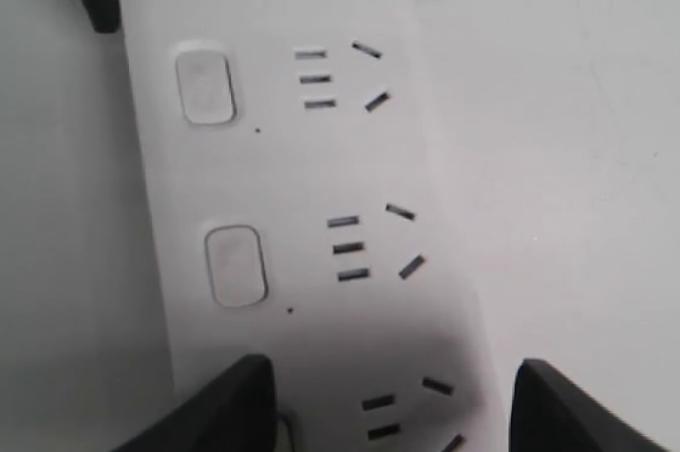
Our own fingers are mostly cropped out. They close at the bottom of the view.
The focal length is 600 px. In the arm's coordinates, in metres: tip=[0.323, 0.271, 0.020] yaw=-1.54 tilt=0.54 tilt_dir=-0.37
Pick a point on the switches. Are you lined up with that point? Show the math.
Switches: pixel (235, 265)
Where the gripper would land: (383, 426)
Error right in the picture ≈ -0.033 m
Error up in the picture ≈ 0.033 m
Picture right, in the arm's axes = (cos(yaw), sin(yaw)) = (cos(-1.54), sin(-1.54)) = (0.031, -1.000)
Picture up, in the arm's axes = (-sin(yaw), cos(yaw)) = (1.000, 0.031)
Move = error right × picture right + error up × picture up = -0.033 × (0.031, -1.000) + 0.033 × (1.000, 0.031) = (0.032, 0.034) m
New position = tip + move = (0.323, 0.271) + (0.032, 0.034) = (0.355, 0.305) m
Distance to move = √(0.032² + 0.034²) = 0.047 m
Lined up (within 0.02 m)? 0.047 ≥ 0.02, so no
